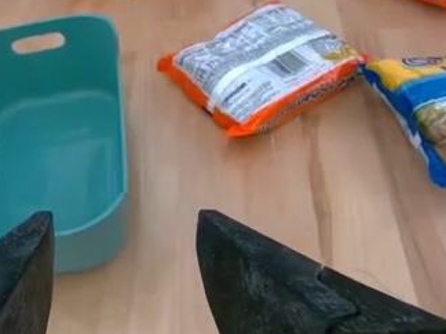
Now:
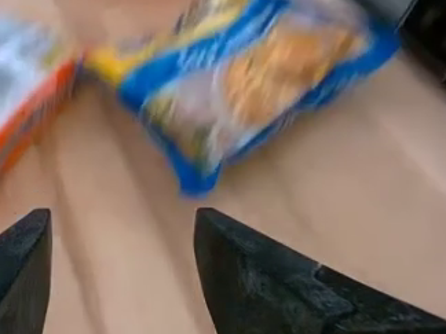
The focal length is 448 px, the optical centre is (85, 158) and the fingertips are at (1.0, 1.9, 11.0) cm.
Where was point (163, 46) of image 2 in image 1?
out of view
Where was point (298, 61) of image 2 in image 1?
out of view
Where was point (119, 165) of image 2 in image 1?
[371, 147]
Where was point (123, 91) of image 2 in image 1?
[399, 94]
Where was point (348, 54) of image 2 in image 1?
out of view
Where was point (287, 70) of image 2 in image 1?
out of view
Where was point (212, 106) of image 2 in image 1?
out of view
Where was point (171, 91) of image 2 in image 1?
out of view
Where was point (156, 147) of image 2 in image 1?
[413, 142]
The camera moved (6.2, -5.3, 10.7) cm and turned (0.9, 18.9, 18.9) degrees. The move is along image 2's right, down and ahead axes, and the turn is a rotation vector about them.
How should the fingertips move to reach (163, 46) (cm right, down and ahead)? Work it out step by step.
Match in image 1: out of view, so can't triangulate
Estimated depth: about 24.8 cm
Right of the camera = (x - centre x) * depth / focal length = (163 - 85) * 24.8 / 448 = 4.3 cm
Down from the camera = (y - centre y) * depth / focal length = (46 - 158) * 24.8 / 448 = -6.2 cm
From the fingertips = (right, down, depth) - fingertips = (4.3, -6.2, 24.8) - (1.0, 1.9, 11.0) = (3.3, -8.1, 13.8) cm
Is that point where the fingertips would close? no
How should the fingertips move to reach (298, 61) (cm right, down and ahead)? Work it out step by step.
Match in image 1: out of view, so can't triangulate
Estimated depth: about 22.8 cm
Right of the camera = (x - centre x) * depth / focal length = (298 - 85) * 22.8 / 448 = 10.8 cm
Down from the camera = (y - centre y) * depth / focal length = (61 - 158) * 22.8 / 448 = -4.9 cm
From the fingertips = (right, down, depth) - fingertips = (10.8, -4.9, 22.8) - (1.0, 1.9, 11.0) = (9.8, -6.8, 11.8) cm
Is that point where the fingertips would close? no
